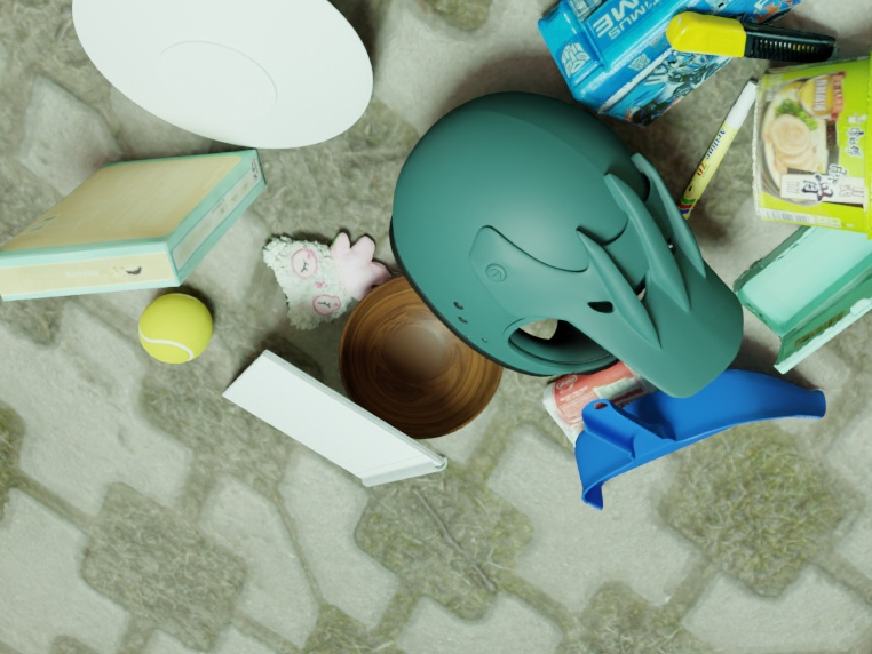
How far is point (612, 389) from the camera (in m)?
0.976
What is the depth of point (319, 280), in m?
0.936
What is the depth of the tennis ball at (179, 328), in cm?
97.9
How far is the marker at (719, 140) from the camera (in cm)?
87.9
